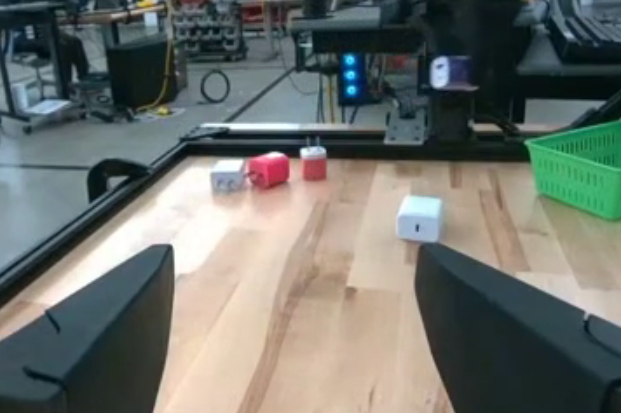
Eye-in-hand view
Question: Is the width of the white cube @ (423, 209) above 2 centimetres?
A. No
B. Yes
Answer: B.

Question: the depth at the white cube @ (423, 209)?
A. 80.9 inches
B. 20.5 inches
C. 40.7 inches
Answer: B.

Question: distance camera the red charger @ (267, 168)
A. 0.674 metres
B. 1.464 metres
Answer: A.

